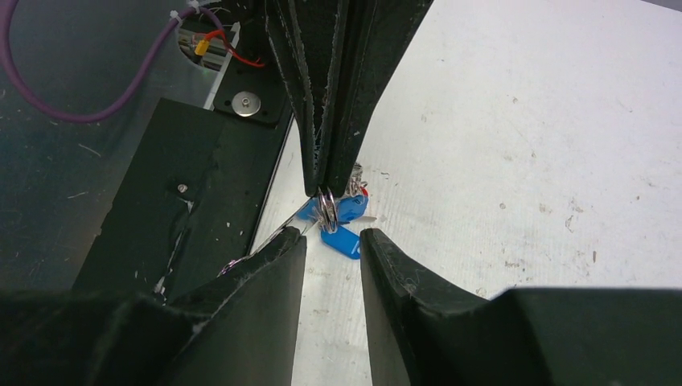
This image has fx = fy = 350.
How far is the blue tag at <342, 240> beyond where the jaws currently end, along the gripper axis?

10.0 cm

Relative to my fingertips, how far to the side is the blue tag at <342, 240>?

0.7 cm right

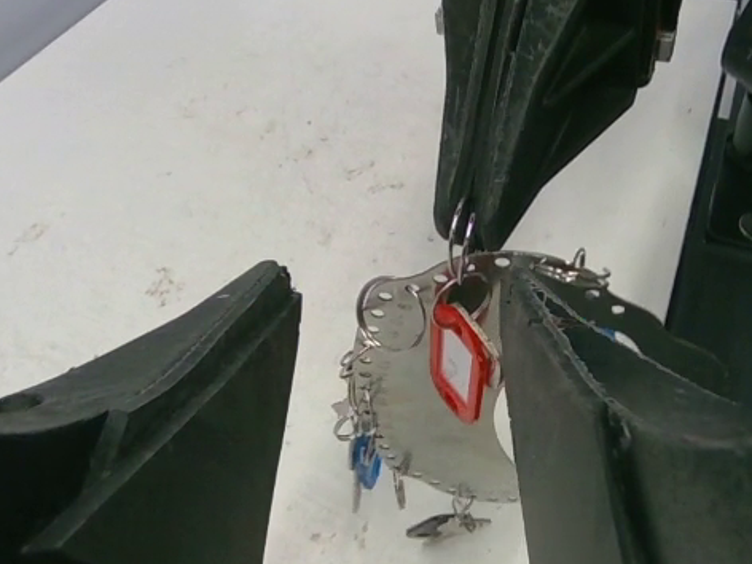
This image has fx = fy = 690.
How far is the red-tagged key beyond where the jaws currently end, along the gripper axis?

0.7 cm

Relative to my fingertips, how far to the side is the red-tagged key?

1.8 cm right

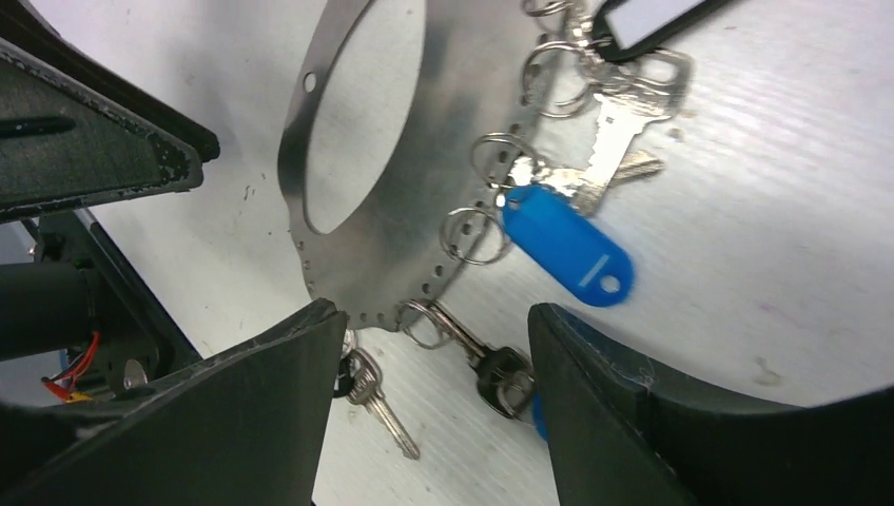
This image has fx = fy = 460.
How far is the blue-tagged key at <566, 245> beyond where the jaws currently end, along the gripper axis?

1.2 cm

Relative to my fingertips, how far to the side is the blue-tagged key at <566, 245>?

4.2 cm right

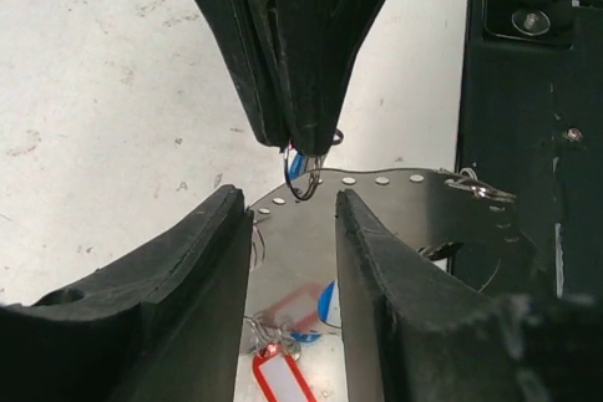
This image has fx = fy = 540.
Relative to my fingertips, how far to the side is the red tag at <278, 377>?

1.1 cm left

